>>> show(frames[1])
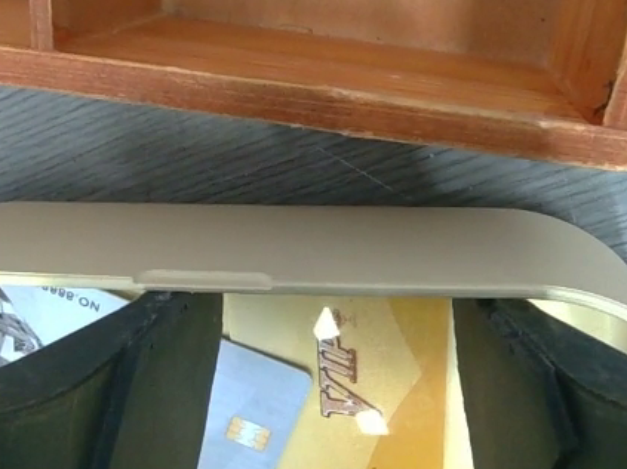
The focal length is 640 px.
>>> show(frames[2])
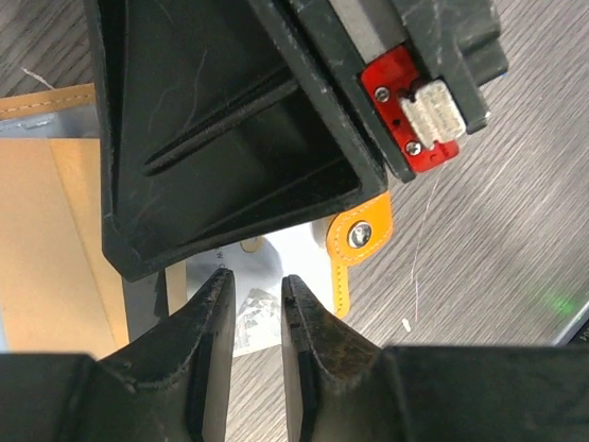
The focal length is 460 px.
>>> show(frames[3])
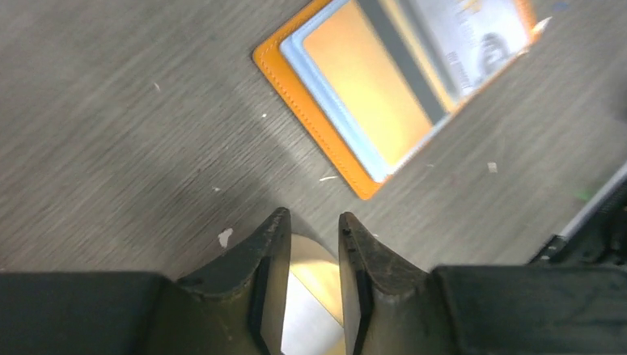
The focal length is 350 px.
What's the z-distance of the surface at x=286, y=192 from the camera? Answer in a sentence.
Along the camera's viewing axis, the surface at x=286, y=192 is 7.8 in out.
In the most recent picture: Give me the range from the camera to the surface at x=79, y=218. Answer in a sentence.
The surface at x=79, y=218 has a depth from the camera of 6.5 in.
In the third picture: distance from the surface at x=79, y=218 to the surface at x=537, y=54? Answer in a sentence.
The segment joining the surface at x=79, y=218 and the surface at x=537, y=54 has a length of 11.7 in.
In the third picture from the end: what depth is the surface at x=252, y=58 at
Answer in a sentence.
The range from the camera to the surface at x=252, y=58 is 4.2 in.
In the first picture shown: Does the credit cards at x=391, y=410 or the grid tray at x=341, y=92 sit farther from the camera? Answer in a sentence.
Comparing the credit cards at x=391, y=410 with the grid tray at x=341, y=92, the object at greater depth is the credit cards.
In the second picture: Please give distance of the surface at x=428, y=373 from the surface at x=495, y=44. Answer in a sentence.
In the real scene, the surface at x=428, y=373 and the surface at x=495, y=44 are separated by 2.0 in, point to point.
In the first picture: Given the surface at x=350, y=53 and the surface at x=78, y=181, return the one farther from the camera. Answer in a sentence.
Of the pair the surface at x=350, y=53 and the surface at x=78, y=181, the one farther out is the surface at x=78, y=181.
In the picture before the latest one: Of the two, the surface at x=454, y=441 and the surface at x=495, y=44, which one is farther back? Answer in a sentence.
Between the surface at x=454, y=441 and the surface at x=495, y=44, the object deeper in the scene is the surface at x=495, y=44.
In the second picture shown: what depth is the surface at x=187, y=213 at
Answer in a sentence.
The z-distance from the camera to the surface at x=187, y=213 is 4.1 in.
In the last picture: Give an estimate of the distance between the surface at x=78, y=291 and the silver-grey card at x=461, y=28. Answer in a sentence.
The Euclidean distance from the surface at x=78, y=291 to the silver-grey card at x=461, y=28 measures 8.7 in.
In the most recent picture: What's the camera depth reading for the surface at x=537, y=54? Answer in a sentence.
Seen from the camera, the surface at x=537, y=54 lies at a depth of 9.4 in.
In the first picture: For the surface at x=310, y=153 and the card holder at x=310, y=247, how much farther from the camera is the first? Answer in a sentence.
The front-to-back separation from the card holder at x=310, y=247 back to the surface at x=310, y=153 is 0.8 in.
